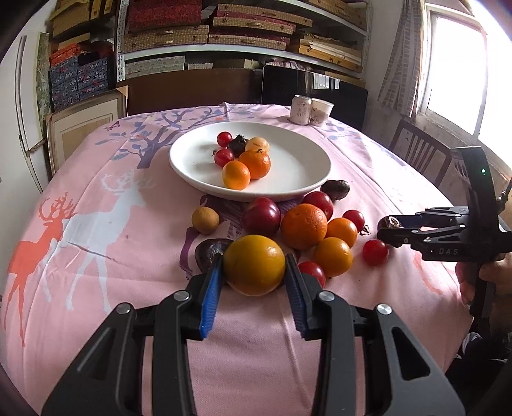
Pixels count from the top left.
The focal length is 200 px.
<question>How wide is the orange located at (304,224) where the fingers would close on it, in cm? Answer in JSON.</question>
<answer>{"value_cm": 4.6}</answer>
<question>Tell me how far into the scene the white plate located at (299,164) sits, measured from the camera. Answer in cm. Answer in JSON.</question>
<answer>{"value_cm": 33.2}</answer>
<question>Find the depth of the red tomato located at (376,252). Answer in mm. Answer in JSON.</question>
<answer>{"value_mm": 176}</answer>
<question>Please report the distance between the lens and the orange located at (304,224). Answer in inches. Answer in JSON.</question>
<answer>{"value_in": 7.0}</answer>
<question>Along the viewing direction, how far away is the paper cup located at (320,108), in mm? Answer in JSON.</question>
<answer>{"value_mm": 535}</answer>
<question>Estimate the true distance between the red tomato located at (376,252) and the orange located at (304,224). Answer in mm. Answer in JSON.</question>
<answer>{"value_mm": 88}</answer>
